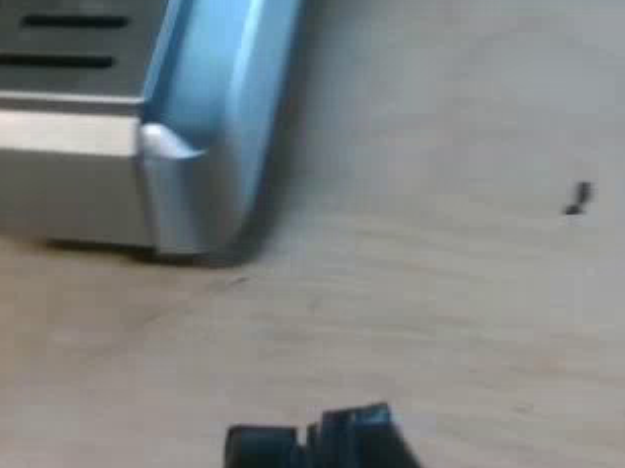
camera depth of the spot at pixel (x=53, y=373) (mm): 369
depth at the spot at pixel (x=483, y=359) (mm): 351
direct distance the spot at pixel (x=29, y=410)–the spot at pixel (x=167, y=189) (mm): 78
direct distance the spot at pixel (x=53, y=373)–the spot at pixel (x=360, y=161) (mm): 117
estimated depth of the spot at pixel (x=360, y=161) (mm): 397
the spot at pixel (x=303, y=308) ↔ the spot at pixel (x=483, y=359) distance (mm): 56
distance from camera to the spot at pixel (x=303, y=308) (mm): 369
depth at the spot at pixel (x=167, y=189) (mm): 351
